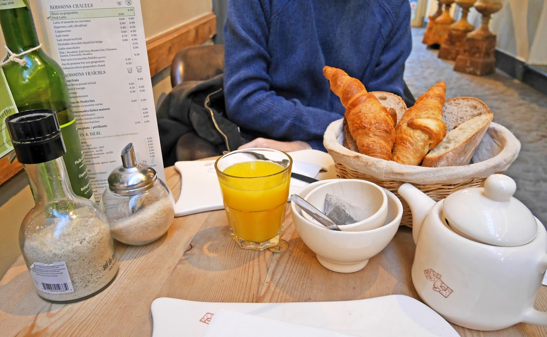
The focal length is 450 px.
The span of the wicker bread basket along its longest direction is 19.9 centimetres.
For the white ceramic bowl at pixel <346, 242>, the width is 9.3 centimetres.
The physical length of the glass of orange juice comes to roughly 11.6 centimetres.
